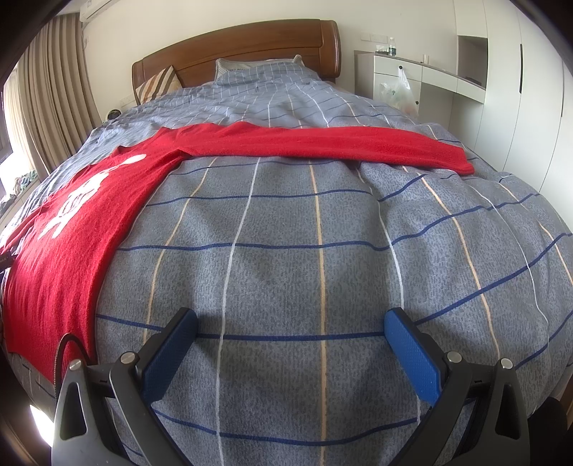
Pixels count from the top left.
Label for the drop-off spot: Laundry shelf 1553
> Of the spot at (142, 369) and the spot at (307, 351), is the latter farther from the camera? True or false?
True.
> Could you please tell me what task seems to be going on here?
Handling clothing on a bed
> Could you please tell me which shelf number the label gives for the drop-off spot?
Shelf 1553
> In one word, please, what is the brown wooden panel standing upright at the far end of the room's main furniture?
Headboard
> In this picture, how far from the camera is the spot at (154, 218), in cm?
About 14.9 cm from the camera.
> Give me the depth of the bed located at (304, 251). (in cm)
About 12.1 cm.
> Depth comparison between the spot at (386, 317) and the spot at (154, 237): which is farther?
The spot at (154, 237) is the more distant one.
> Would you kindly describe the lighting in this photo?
Soft indoor daylight
